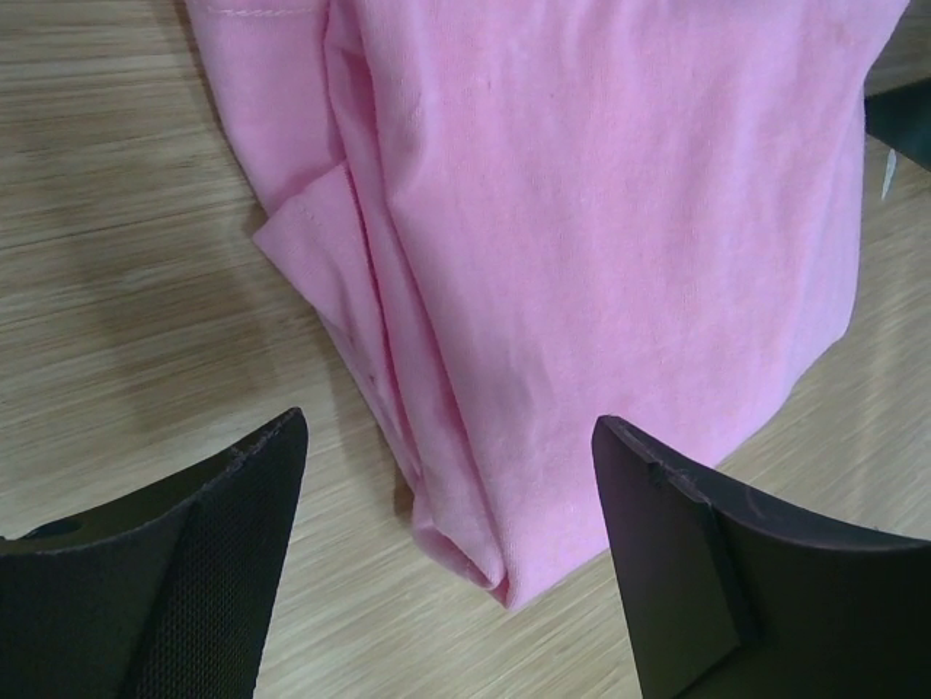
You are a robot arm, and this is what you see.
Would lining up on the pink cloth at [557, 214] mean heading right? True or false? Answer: true
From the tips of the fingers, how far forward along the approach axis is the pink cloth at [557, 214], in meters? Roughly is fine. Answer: 0.05 meters
